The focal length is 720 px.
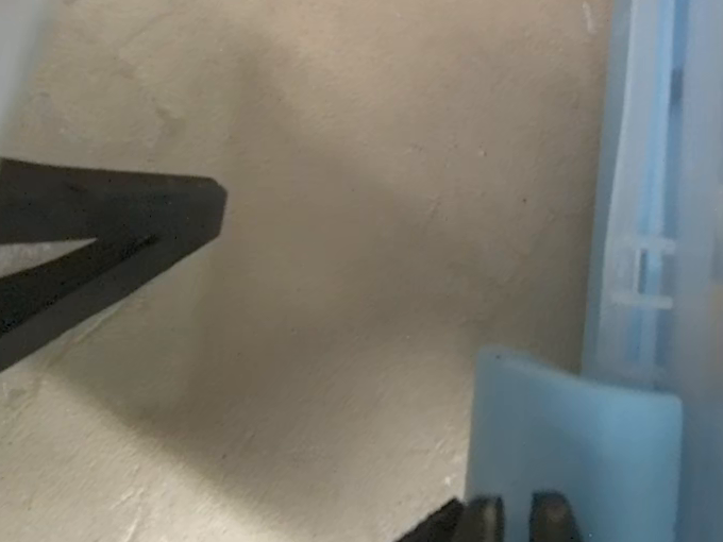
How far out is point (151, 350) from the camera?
0.667 ft

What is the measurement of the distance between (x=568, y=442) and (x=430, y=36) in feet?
0.407

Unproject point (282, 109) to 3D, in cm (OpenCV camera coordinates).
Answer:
(-2.0, -4.1, 20.0)

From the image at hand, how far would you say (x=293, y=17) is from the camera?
20.0cm

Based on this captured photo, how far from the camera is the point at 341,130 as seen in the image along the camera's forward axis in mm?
198

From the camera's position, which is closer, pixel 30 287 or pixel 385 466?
pixel 30 287

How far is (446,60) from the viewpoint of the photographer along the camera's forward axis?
0.194 meters

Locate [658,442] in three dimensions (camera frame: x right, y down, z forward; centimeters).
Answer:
(4.0, 2.2, 9.6)

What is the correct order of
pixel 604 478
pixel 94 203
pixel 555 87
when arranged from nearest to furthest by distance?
pixel 604 478, pixel 94 203, pixel 555 87

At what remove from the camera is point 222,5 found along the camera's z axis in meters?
0.202

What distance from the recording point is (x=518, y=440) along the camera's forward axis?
116 millimetres

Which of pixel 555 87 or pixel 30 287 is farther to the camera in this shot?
pixel 555 87

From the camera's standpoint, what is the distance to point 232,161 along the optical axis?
201 mm

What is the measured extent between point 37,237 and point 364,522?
101 millimetres

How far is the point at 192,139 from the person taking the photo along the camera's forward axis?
0.203 meters

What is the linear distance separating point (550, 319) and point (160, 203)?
0.099 meters

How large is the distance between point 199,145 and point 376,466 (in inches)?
3.58

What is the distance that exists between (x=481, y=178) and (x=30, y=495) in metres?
0.131

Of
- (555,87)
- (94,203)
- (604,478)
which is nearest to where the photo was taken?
(604,478)

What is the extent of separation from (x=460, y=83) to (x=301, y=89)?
4.3cm

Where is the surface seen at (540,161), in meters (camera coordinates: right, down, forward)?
(0.049, -0.028, 0.190)

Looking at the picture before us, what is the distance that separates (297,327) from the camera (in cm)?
19.9

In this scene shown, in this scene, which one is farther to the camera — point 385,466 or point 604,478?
point 385,466
